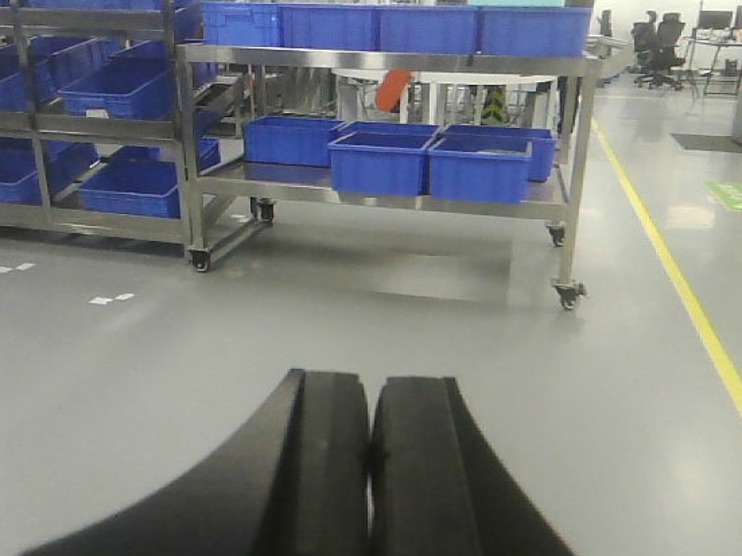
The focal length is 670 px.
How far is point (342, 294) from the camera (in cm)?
249.0
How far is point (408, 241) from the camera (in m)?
3.036
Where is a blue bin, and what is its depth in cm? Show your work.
Pixel: (274, 139)
Endpoints: (291, 163), (294, 118)
Size in the image = sqrt((294 - 291)^2 + (163 - 118)^2) = 45 px
Physical size: about 18.7 cm
Depth = focal length * physical size / size in the image = 670 * 18.7 / 45 = 278.4 cm
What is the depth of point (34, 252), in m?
2.876
